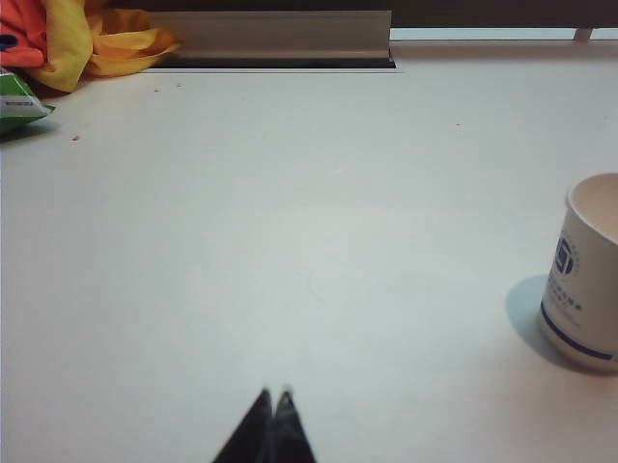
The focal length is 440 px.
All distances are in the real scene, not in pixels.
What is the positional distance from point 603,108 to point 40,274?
22.78 inches

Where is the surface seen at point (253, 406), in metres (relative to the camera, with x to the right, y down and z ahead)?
(-0.032, 0.087, 0.220)

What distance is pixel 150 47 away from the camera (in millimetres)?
647

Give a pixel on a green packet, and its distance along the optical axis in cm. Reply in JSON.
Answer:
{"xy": [17, 105], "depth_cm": 45.1}

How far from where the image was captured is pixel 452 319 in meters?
0.262

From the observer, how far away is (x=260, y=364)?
240 millimetres

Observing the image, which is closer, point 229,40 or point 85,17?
point 85,17

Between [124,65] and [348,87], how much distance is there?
315 millimetres

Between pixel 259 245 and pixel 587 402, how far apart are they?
21.7 cm

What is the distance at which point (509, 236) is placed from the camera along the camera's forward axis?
1.058 feet

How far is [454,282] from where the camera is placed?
287 millimetres

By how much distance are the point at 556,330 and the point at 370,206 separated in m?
0.164

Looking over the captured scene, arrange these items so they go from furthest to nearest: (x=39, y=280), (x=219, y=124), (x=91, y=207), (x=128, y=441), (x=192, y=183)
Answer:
(x=219, y=124) → (x=192, y=183) → (x=91, y=207) → (x=39, y=280) → (x=128, y=441)

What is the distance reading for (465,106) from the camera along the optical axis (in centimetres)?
51.3

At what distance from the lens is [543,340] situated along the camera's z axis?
0.817ft

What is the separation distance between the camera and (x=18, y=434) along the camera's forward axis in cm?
21.0

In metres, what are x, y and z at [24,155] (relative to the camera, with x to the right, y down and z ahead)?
(-0.289, -0.076, 0.435)

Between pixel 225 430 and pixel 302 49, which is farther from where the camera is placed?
pixel 302 49

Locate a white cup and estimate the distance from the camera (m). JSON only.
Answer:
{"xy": [586, 275], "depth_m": 0.206}
